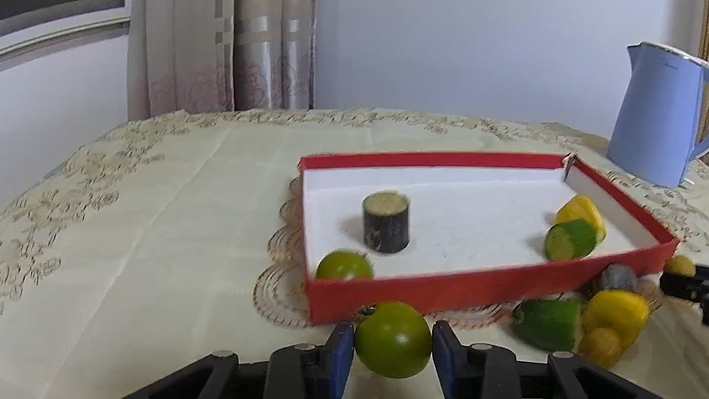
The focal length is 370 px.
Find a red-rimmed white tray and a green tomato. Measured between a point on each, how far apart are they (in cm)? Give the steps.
Red-rimmed white tray: pixel (480, 210), depth ≈ 34.3 cm
Green tomato: pixel (394, 339), depth ≈ 14.2 cm
Offset across the image ≈ 10.4 cm
Depth offset = 34.3 - 14.2 = 20.1 cm
Total distance = sqrt(offset across the image^2 + depth offset^2) = sqrt(10.4^2 + 20.1^2) = 22.6 cm
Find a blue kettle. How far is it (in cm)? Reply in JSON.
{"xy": [652, 143], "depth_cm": 48.4}
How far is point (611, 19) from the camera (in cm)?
84.6
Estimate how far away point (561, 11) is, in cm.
90.4
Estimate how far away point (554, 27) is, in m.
0.941
